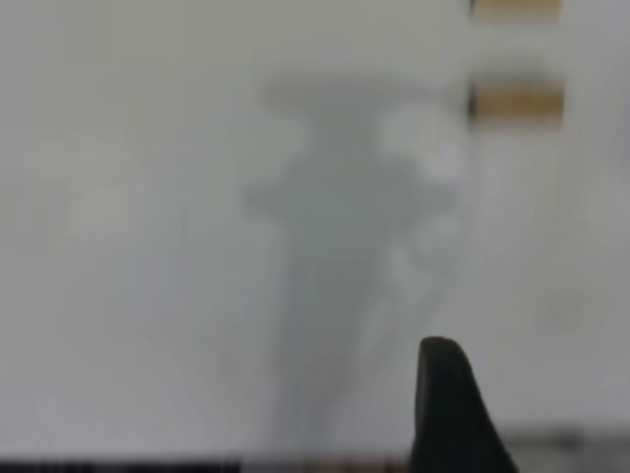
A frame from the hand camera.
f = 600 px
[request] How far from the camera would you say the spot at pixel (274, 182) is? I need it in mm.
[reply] Estimated at 497 millimetres.
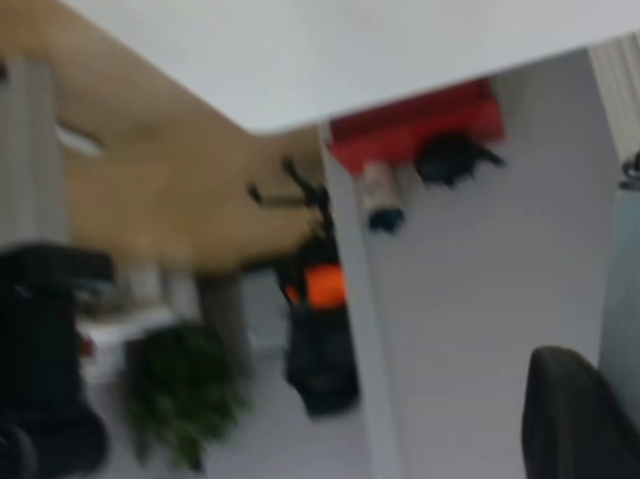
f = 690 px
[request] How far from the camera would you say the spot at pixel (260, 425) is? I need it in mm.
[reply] Estimated at 5128 millimetres.
